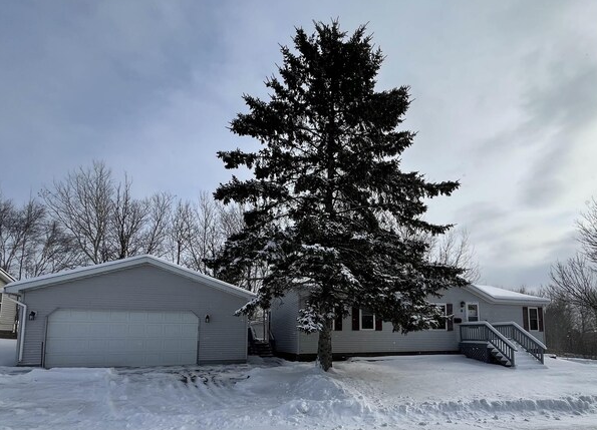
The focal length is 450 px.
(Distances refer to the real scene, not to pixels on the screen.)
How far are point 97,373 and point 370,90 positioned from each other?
12.3 metres

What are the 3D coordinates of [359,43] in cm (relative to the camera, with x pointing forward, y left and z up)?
(1440, -196, 548)

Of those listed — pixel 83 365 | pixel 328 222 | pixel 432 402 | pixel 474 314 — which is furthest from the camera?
pixel 474 314

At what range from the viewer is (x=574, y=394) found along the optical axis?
1218 centimetres

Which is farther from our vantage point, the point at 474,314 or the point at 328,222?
the point at 474,314

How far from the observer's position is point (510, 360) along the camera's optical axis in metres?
18.2

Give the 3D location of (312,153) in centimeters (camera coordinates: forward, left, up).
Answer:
(1457, -46, 198)

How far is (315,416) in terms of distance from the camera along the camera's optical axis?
9541 mm

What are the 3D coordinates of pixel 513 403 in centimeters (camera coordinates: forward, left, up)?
(1093, -526, -462)

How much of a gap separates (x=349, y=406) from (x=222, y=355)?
961 cm

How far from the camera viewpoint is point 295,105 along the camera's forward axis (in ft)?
48.0

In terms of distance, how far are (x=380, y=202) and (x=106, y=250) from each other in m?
24.2

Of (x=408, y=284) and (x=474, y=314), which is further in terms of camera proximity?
(x=474, y=314)

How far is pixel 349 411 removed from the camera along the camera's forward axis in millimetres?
9878

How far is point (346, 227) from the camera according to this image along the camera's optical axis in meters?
13.6

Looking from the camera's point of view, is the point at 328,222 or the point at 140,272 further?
the point at 140,272

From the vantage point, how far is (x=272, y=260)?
12565 millimetres

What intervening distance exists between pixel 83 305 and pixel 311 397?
1009 centimetres

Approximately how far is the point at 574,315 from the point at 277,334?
34.1 meters

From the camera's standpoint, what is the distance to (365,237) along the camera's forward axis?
13026 mm

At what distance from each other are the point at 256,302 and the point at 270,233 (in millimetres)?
2236

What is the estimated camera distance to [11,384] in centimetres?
1207

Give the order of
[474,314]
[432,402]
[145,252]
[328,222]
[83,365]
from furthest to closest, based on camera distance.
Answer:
[145,252] > [474,314] > [83,365] > [328,222] > [432,402]
